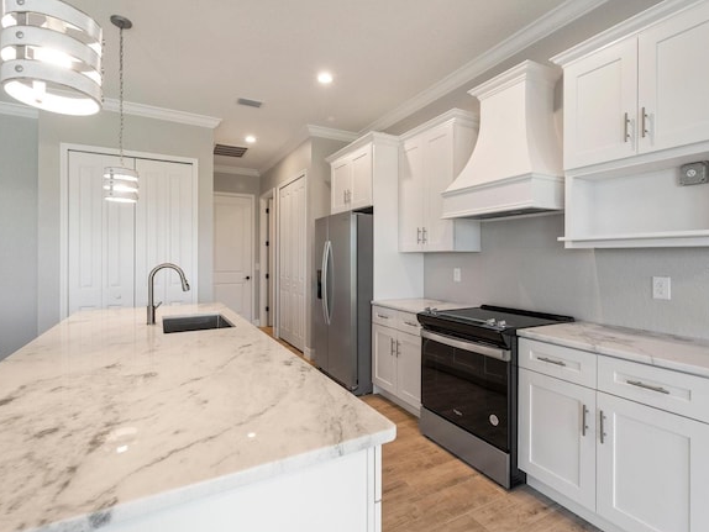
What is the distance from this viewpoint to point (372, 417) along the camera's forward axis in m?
0.93

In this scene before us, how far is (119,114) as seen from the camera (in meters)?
3.97

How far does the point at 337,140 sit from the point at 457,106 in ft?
6.13

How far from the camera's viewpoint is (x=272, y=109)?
415 centimetres

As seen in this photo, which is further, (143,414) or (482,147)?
(482,147)

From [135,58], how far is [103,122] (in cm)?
114

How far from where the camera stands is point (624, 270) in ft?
7.12

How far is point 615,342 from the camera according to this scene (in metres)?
1.82

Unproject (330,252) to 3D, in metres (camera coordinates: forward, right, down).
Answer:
(3.91, -0.24, -0.14)

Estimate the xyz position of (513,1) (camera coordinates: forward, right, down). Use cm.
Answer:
(242, 99, -165)

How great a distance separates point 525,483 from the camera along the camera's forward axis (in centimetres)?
221

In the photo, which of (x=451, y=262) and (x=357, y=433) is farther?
(x=451, y=262)

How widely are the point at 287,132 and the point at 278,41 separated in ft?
6.61

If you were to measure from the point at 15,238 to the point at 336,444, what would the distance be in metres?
4.79

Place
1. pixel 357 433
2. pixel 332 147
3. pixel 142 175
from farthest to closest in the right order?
pixel 332 147, pixel 142 175, pixel 357 433

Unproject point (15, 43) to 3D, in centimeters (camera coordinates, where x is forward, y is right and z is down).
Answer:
(110, -95, -62)

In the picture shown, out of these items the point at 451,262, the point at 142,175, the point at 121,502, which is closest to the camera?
the point at 121,502

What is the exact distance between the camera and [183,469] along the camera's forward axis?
27.9 inches

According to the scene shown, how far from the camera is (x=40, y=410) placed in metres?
0.99

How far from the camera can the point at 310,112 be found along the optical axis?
13.9ft

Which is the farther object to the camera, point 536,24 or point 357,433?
point 536,24

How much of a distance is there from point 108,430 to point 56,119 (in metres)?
4.11

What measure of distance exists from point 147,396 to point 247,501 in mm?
505
